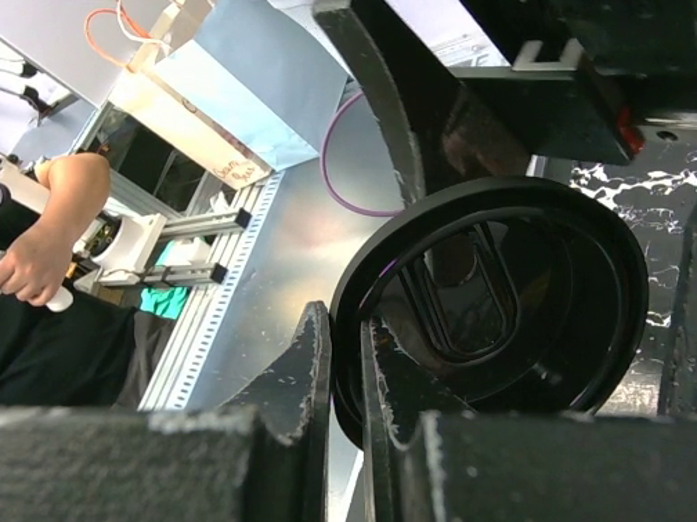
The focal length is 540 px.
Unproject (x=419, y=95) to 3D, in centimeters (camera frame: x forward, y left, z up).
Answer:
(16.1, -2.1, 5.0)

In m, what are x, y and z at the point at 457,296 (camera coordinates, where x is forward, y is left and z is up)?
(0.177, -0.035, -0.011)

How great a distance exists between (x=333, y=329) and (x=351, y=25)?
0.08m

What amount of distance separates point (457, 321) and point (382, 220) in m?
0.55

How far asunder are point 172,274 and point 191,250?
0.219ft

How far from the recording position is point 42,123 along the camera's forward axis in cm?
284.1

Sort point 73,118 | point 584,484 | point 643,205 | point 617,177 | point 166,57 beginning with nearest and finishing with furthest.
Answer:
1. point 584,484
2. point 643,205
3. point 617,177
4. point 166,57
5. point 73,118

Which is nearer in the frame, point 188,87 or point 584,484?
point 584,484

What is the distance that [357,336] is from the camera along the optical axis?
13.3 centimetres

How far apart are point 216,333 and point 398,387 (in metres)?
0.78

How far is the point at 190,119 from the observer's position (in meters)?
0.88

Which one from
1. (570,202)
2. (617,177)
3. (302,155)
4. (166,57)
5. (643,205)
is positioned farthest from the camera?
(302,155)

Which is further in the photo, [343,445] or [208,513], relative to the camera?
[343,445]

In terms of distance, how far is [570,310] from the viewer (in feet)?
0.52

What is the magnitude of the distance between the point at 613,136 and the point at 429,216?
74 millimetres

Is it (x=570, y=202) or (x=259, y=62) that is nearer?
(x=570, y=202)

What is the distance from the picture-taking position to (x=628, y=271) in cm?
14.2

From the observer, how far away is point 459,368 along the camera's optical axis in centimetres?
16.6

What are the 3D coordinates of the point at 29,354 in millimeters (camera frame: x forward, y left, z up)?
(969, 568, -166)

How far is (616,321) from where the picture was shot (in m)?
0.15

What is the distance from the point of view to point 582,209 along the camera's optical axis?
0.13 meters

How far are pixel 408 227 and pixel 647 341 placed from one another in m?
0.39

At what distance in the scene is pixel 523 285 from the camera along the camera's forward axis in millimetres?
161
